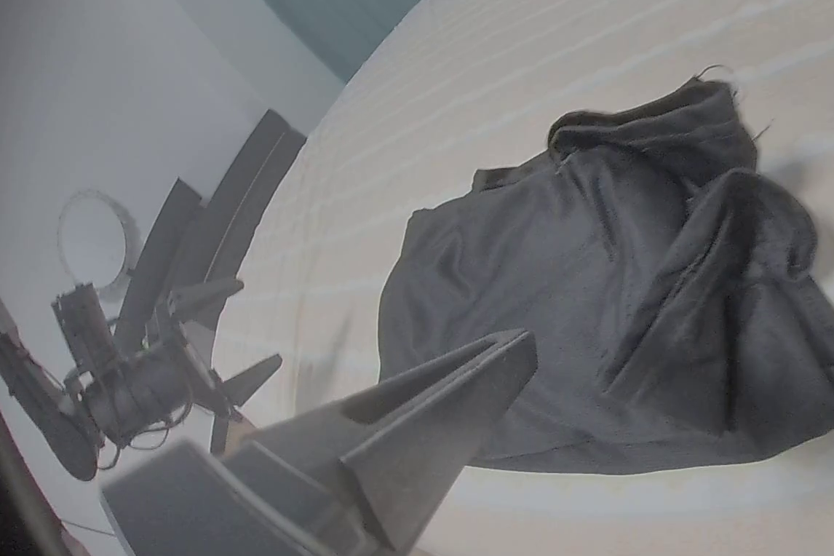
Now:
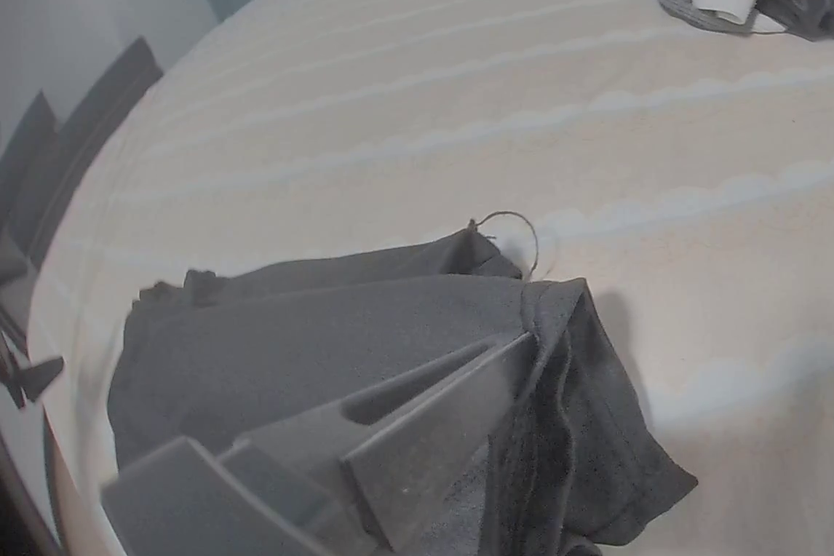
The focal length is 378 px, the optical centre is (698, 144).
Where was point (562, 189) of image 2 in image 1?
[736, 61]
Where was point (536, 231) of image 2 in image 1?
[728, 83]
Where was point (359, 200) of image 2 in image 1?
[594, 107]
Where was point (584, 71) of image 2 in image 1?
[722, 0]
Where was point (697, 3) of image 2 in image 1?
out of view
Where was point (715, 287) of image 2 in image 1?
out of view
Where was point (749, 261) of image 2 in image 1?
out of view
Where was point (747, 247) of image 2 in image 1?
out of view
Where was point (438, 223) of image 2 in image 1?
[661, 98]
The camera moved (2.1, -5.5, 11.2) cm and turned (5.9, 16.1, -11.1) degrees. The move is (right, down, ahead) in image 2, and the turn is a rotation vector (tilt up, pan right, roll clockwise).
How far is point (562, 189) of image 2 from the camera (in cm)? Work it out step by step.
Match in image 1: (736, 61)
Lens distortion: small
Without the rotation = (736, 61) rotated by (-5.9, -16.1, 11.1) degrees = (641, 99)
Parallax in y = 99 - 189 = -90 px
Pixels from centre = 99 - 144 = -45 px
Depth = (focal length × move down - pixels from centre × move ahead) / parallax = (378 × (-5.5) - (-45) × 11.2) / (-90) = (-2079 - (-504)) / (-90) = -1575 / (-90) = 17.5 cm
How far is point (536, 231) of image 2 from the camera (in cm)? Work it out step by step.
Match in image 1: (728, 83)
Lens distortion: too large to triangulate
Depth by eye ≈ 15.3 cm
